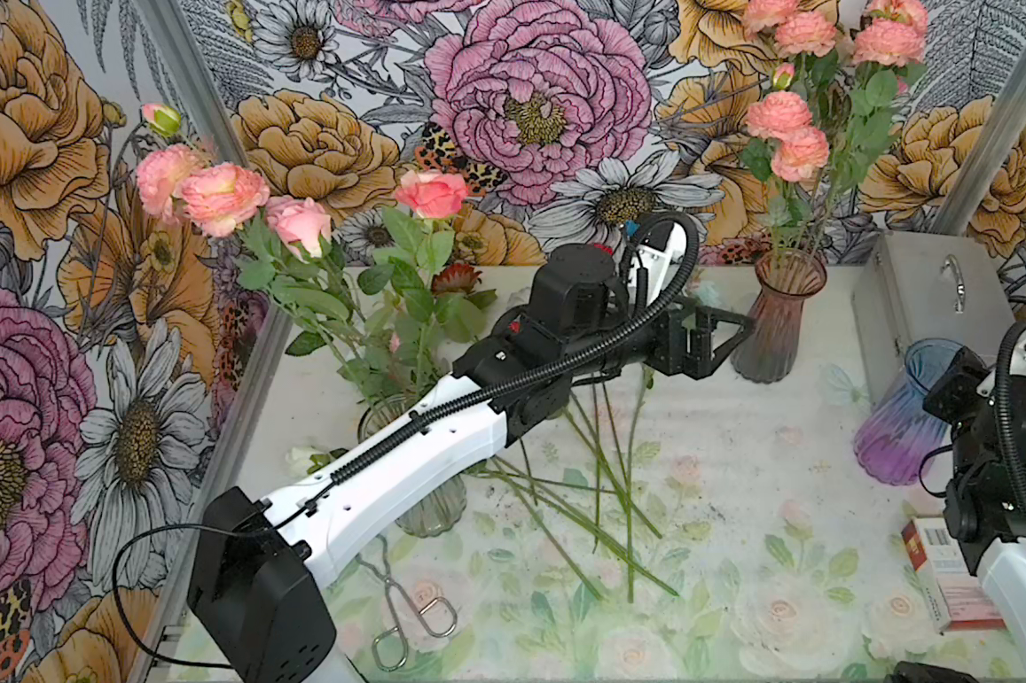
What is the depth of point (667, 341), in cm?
62.1
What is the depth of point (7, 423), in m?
0.67
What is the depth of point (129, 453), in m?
0.85
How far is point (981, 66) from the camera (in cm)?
98.1
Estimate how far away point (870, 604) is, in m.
0.86
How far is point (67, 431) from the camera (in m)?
0.74
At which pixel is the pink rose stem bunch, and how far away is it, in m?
(282, 241), 0.667 m
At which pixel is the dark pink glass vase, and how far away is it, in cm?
(784, 276), 98.2 cm
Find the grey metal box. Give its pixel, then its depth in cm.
(902, 293), 99.5 cm
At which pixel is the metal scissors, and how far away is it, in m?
(389, 652), 0.825 m
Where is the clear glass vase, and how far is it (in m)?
(439, 515), 0.902 m
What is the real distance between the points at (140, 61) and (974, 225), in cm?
127.2
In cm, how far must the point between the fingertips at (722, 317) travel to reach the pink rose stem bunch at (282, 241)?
45.1
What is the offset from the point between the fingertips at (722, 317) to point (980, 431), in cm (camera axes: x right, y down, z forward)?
22.2, 10.8, -7.9
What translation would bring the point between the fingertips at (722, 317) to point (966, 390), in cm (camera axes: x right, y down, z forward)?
25.9, 7.7, 0.8
